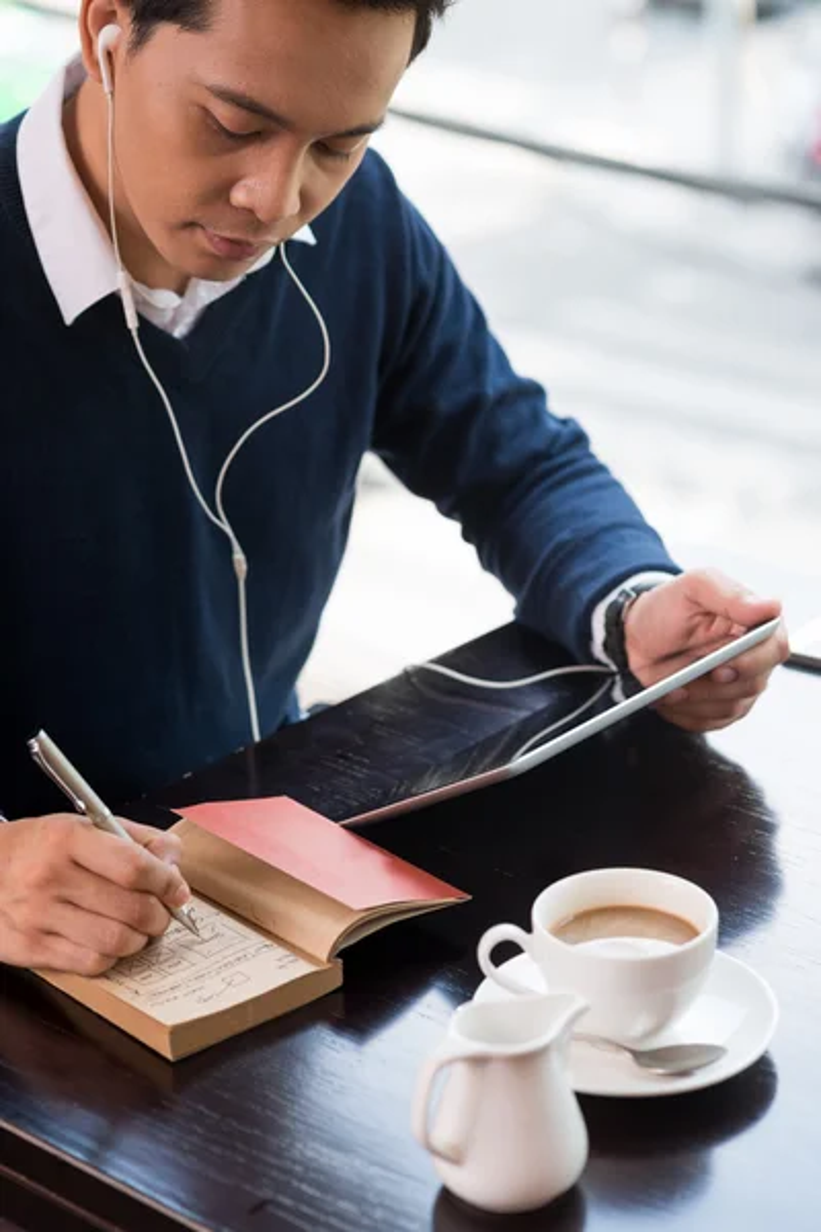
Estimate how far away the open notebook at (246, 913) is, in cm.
176.5
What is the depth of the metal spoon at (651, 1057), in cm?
164.2
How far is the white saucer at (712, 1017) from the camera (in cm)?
167.3
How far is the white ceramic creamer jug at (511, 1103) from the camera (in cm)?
153.8
